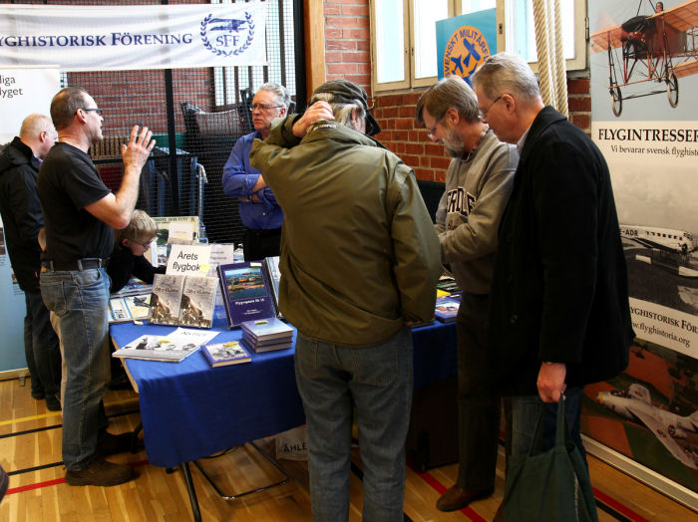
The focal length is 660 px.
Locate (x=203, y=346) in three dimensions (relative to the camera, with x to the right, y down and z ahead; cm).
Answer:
(-55, 32, 251)

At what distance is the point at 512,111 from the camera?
6.25 feet

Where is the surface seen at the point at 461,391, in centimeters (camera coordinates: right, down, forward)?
(45, 52, 264)

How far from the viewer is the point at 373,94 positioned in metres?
4.70

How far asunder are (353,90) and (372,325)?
748 millimetres

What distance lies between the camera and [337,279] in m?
1.98

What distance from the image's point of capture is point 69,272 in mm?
2768

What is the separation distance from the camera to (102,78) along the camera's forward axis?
5664 millimetres

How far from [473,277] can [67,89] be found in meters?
1.85

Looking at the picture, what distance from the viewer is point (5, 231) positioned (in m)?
3.78

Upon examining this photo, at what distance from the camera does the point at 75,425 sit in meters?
2.89

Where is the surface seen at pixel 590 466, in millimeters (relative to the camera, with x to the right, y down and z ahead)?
(1075, 915, 2941)

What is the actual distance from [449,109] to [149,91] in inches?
112

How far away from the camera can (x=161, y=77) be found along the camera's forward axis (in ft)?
14.8

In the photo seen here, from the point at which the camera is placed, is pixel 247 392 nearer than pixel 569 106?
Yes

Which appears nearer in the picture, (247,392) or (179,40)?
(247,392)

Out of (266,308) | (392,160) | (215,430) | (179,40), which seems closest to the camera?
(392,160)

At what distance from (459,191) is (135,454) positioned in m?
2.07

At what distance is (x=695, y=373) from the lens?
96.6 inches

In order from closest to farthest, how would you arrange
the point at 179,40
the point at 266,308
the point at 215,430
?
1. the point at 215,430
2. the point at 266,308
3. the point at 179,40

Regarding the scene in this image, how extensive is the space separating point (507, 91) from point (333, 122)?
509 mm

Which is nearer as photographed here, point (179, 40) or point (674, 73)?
point (674, 73)

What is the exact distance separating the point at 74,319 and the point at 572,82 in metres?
2.39
